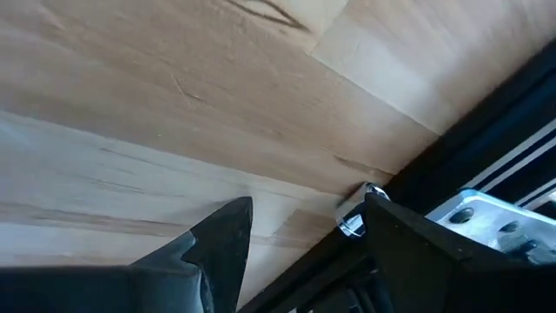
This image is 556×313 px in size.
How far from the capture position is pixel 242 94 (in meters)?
0.073

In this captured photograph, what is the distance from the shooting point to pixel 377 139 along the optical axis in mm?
100

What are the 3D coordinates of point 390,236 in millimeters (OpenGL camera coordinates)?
(32, -23, -84)

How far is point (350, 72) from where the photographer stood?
3.03 inches

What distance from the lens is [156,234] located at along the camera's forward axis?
10.4 cm

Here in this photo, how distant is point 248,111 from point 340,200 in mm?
65

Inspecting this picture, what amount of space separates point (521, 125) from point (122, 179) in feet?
0.426

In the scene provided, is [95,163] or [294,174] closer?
[95,163]

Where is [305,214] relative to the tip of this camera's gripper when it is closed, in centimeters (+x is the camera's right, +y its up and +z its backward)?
(-0.1, -0.6, -1.3)

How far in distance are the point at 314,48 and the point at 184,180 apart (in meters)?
0.055

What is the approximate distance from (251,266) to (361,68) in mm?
111

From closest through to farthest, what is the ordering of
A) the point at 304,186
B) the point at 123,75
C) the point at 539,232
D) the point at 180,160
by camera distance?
the point at 123,75 < the point at 180,160 < the point at 304,186 < the point at 539,232

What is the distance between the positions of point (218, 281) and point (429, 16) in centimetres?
8.5

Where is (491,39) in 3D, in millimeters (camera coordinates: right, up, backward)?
(61, 35, -82)

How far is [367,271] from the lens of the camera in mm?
133

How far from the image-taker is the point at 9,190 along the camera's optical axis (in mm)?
74

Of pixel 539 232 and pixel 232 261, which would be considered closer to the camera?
pixel 232 261

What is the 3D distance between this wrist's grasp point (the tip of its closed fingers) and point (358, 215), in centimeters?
2.4

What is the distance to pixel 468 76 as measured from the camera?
0.091 meters

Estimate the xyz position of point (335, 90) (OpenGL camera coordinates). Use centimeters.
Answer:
(1.5, 1.9, -8.0)

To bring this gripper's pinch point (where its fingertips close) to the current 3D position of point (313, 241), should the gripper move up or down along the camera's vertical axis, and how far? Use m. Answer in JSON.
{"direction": "down", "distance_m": 0.023}

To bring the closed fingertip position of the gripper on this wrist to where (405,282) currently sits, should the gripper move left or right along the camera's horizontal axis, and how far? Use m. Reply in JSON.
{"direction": "right", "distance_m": 0.023}

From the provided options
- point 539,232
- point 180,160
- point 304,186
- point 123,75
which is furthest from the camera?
point 539,232

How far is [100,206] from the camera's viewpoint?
0.087m

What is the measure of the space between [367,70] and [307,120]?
2.2cm

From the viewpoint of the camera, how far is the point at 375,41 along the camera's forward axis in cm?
7.2

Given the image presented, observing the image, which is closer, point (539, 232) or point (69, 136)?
point (69, 136)
